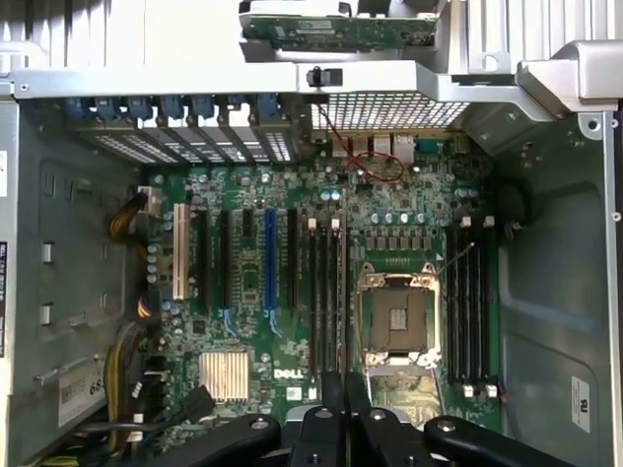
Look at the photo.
depth from camera for the point at (24, 176)
Report lengths in centimetres.
=> Approximately 22.2 centimetres
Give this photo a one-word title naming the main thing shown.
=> Motherboard
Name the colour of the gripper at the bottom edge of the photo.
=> Black
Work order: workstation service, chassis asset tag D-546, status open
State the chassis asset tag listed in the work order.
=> D-546
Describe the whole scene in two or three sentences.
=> An open Dell computer case is seen from above, with a green motherboard inside a grey metal chassis. The board has a processor socket with memory slots on both sides, a row of expansion slots including a blue one, and a silver heatsink. Bundled cables run along the left side, and black gripper parts reach in from the bottom.
In this picture, how far from the camera is the motherboard @ (293, 322), in centimetres?
=> Approximately 35.8 centimetres
